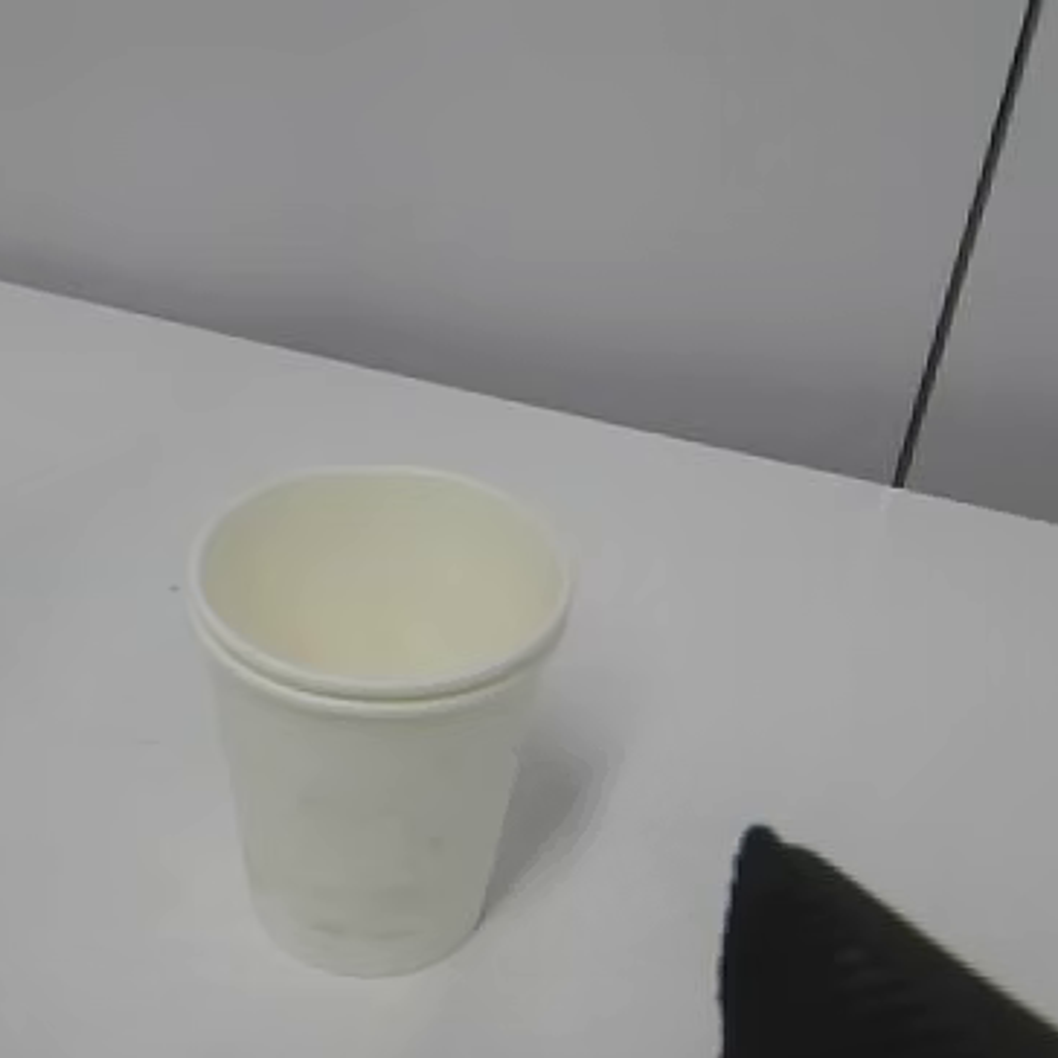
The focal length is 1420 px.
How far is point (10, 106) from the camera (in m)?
0.548
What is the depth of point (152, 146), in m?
0.532
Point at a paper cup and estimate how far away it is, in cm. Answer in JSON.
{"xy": [376, 608], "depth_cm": 29.9}
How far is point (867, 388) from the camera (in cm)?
47.9
